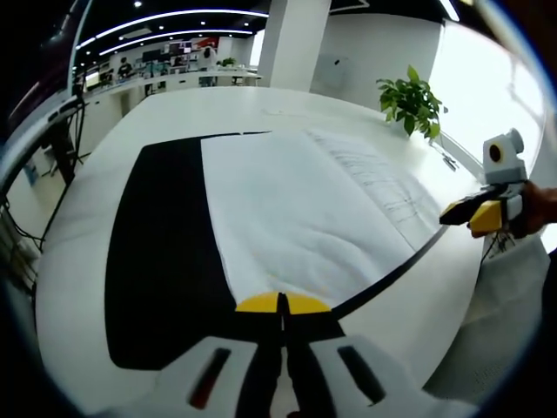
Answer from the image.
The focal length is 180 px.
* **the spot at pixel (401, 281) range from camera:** 144 mm
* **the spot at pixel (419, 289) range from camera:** 138 mm
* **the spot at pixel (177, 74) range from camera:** 1866 mm
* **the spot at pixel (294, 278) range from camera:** 133 mm
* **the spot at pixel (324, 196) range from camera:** 208 mm
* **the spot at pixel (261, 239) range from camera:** 154 mm
